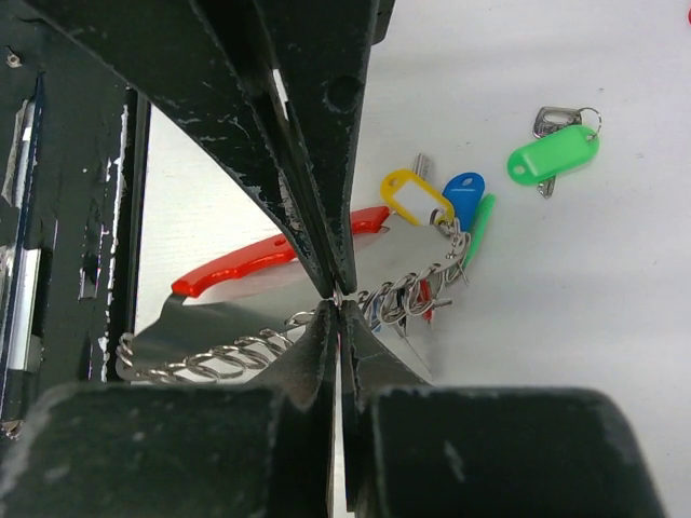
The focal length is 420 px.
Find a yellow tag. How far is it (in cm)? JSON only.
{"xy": [408, 194], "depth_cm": 21.8}
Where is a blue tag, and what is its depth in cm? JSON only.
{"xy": [464, 191], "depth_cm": 21.9}
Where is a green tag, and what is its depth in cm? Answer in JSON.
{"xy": [569, 148], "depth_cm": 22.1}
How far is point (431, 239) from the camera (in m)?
0.22
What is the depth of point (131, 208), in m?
0.25
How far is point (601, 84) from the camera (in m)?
0.23
